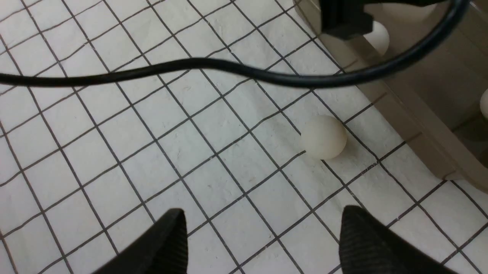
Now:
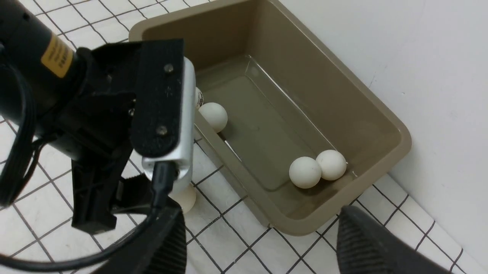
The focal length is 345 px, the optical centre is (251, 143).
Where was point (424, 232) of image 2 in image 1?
out of view
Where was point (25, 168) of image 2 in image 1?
moved
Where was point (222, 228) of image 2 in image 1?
[379, 177]
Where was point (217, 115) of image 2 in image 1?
[373, 32]
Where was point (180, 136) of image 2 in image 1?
moved
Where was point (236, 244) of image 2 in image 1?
[399, 197]
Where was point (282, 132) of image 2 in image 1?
[462, 52]
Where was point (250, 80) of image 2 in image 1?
out of view
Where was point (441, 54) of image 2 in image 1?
out of view
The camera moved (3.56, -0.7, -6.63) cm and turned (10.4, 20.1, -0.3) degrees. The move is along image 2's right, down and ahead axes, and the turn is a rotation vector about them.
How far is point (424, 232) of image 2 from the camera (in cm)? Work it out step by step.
In image 1: out of view, so can't triangulate
Depth: about 46.2 cm
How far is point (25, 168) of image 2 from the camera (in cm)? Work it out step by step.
In image 1: it moved, so can't triangulate
Depth: about 18.4 cm
